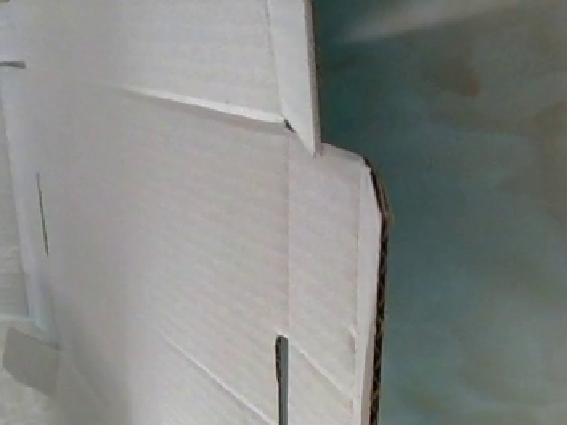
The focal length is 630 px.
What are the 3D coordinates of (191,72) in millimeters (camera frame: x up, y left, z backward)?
(34, 22, -159)

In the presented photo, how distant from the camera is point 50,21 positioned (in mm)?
235

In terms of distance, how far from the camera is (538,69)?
10.1 cm

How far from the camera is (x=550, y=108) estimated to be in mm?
101

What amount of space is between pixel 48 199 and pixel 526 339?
0.222 metres

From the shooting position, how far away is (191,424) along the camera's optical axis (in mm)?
197

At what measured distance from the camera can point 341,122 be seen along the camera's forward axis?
5.52 inches

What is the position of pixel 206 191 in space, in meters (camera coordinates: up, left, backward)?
(0.005, 0.019, -0.164)

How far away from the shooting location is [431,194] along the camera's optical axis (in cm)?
12.4

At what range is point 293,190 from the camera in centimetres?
13.1

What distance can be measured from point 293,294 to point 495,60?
6.4cm

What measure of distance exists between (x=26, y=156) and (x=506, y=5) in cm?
24.2

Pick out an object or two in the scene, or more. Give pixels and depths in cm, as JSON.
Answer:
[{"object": "unfolded white paper box", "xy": [171, 204], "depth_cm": 18.3}]

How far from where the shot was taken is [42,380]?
0.335m

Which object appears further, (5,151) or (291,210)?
(5,151)

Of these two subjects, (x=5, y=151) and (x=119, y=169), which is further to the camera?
(x=5, y=151)

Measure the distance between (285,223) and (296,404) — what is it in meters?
0.042
